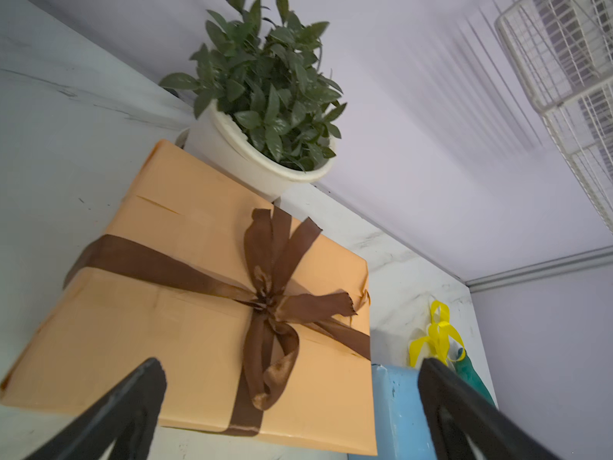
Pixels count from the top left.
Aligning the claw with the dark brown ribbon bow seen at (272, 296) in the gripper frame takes 1.6 cm left and 3.6 cm down.
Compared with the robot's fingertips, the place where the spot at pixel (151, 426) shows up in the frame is lower.
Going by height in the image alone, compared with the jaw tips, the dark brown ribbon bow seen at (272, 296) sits higher.
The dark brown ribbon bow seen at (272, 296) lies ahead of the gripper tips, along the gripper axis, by 8.0 cm.
